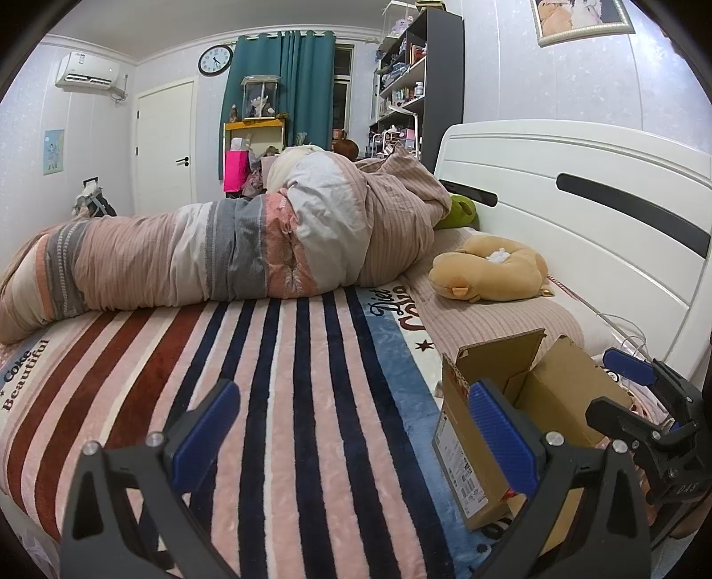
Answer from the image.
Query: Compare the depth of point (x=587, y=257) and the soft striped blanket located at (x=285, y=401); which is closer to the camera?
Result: the soft striped blanket located at (x=285, y=401)
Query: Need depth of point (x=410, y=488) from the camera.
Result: approximately 28 cm
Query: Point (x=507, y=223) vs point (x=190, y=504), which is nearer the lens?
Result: point (x=190, y=504)
